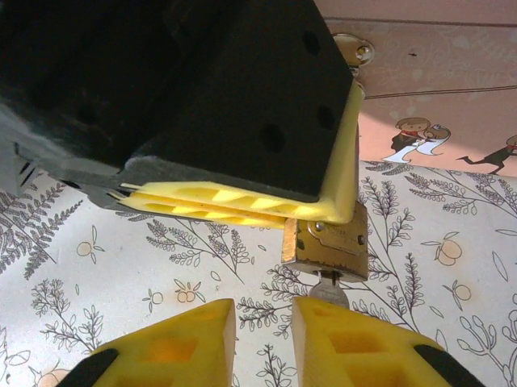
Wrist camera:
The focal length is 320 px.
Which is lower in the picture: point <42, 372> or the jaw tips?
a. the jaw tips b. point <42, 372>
b
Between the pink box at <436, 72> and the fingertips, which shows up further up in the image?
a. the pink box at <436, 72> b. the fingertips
a
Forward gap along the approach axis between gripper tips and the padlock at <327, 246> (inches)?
0.4 in.
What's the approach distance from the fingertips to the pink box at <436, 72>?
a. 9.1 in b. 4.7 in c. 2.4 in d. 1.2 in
c
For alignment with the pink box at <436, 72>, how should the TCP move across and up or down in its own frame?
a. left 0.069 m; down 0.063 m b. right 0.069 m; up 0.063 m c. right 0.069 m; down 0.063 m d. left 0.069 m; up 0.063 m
b
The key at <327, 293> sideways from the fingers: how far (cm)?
Right 1.9 cm.
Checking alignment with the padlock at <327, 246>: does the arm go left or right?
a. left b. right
b
